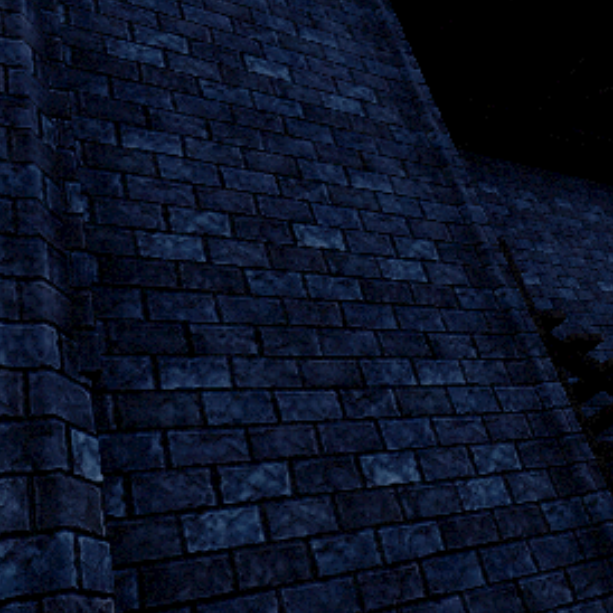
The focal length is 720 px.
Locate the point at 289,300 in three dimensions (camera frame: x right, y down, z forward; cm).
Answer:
(-7, -3, 398)

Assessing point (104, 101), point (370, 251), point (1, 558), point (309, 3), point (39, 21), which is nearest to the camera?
point (1, 558)

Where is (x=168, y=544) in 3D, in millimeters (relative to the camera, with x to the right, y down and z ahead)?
(-539, 963, 2941)

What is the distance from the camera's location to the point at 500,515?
12.3ft

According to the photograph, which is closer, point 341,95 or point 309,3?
point 341,95

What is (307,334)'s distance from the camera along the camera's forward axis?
3.89 metres

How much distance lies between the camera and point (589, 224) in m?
10.2

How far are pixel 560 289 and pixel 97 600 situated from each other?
7.78 m

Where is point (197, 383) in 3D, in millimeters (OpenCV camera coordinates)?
(-491, 366, 3428)

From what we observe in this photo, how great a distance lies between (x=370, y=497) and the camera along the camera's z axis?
3473 mm

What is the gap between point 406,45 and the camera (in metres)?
6.20

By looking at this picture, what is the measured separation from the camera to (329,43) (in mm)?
5714

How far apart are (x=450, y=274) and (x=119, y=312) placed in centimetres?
226

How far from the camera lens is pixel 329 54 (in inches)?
221

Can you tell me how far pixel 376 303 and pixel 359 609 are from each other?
70.6 inches

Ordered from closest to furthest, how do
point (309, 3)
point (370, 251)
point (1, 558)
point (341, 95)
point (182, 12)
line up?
point (1, 558)
point (370, 251)
point (182, 12)
point (341, 95)
point (309, 3)

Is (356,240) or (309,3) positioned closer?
(356,240)

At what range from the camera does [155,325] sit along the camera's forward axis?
3.51 meters

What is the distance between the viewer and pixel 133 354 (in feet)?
11.1

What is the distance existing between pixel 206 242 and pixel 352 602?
1.98m

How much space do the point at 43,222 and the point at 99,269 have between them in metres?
0.66

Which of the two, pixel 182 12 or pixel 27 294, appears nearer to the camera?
pixel 27 294

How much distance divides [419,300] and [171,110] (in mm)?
1889
